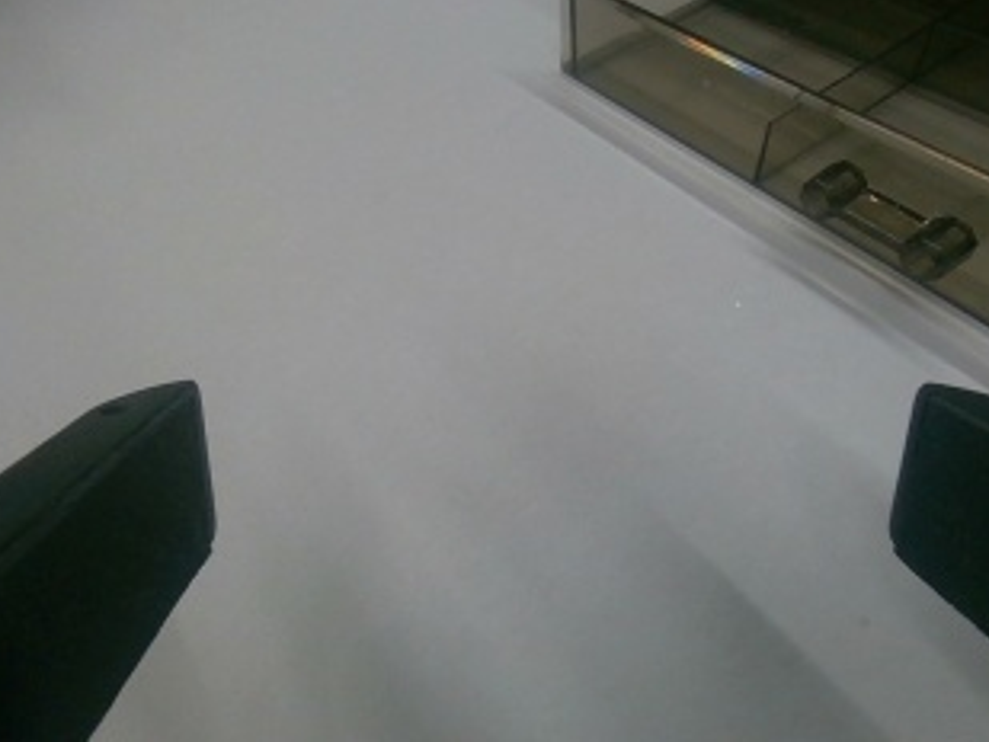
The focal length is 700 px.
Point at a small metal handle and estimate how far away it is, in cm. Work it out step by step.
Pixel: (932, 244)
Edges: (809, 182), (962, 261)
Apparent span = √((962 - 809)² + (261 - 182)²) = 172 px
Real span ≈ 3.4 cm
Distance from the camera = focal length × real span / apparent span = 700 × 3.4 / 172 = 13.8 cm
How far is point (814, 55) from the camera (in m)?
0.213
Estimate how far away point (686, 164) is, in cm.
18.9
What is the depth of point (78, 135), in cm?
22.3
